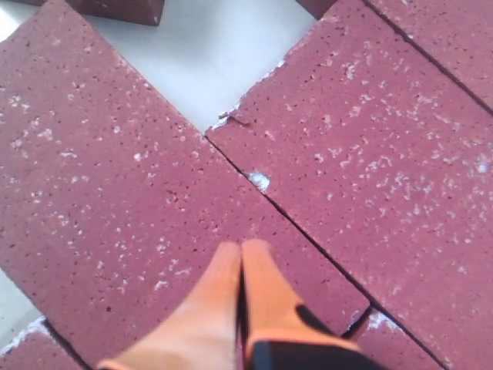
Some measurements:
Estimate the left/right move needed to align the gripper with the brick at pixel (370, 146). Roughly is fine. right by 3 in
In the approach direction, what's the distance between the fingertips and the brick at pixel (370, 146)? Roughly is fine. ~4 in
